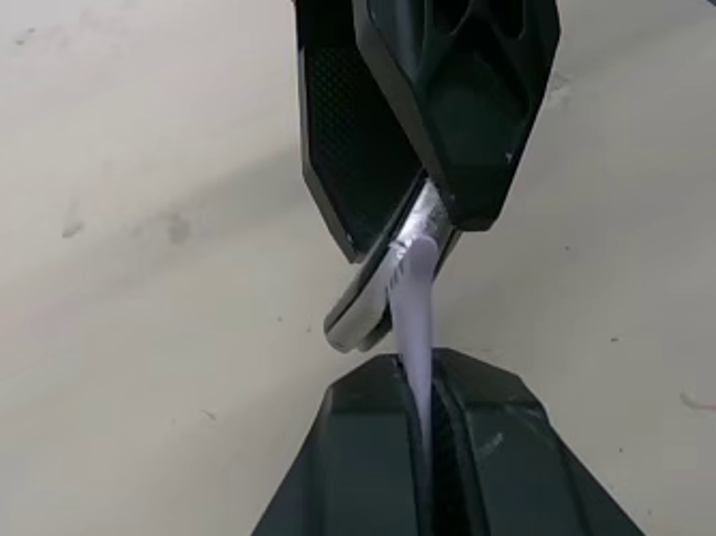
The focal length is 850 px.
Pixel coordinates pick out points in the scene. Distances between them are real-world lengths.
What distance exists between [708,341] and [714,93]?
102 mm

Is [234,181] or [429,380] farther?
[234,181]

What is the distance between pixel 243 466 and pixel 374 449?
0.166 metres

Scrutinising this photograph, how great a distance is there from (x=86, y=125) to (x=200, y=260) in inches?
5.89

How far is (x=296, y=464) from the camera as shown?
0.076 meters

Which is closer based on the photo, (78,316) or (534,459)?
(534,459)

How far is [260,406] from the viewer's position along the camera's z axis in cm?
24.2

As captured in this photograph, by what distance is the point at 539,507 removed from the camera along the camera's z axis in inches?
2.63

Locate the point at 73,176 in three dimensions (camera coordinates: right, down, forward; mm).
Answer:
(-129, -41, 378)

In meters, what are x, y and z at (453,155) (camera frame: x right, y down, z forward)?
(0.012, -0.014, 0.106)

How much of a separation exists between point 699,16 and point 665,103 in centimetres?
5.0

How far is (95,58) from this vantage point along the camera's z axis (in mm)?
465

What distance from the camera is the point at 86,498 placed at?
9.48 inches

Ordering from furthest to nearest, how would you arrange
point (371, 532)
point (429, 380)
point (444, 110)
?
point (444, 110) → point (429, 380) → point (371, 532)

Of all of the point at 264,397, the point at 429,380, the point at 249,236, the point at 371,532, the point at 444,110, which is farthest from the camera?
the point at 249,236

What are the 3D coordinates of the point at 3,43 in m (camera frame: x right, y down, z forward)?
(-0.226, -0.142, 0.533)

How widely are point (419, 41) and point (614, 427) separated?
0.125 m

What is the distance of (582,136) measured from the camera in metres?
0.277

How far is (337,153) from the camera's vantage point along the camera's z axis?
0.158 meters

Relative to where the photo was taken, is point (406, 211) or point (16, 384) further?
point (16, 384)

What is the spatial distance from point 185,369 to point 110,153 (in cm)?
15.4

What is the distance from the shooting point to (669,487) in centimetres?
18.4

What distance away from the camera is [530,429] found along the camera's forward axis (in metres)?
0.074
